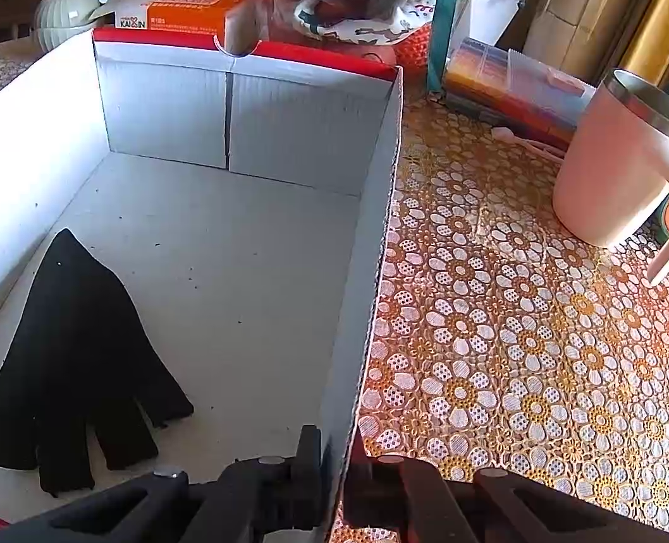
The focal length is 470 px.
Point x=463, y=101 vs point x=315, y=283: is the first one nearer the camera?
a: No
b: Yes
a: No
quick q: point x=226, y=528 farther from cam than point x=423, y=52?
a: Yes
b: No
b: No
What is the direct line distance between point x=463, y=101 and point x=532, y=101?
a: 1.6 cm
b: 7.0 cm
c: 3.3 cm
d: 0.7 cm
b: 7.0 cm
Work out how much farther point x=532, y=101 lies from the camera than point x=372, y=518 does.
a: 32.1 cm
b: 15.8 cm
a: 32.1 cm
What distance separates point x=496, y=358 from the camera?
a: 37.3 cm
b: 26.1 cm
b: 26.1 cm
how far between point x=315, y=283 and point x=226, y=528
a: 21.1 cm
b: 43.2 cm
a: 21.1 cm
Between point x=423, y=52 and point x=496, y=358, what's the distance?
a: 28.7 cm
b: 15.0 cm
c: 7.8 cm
a: 28.7 cm
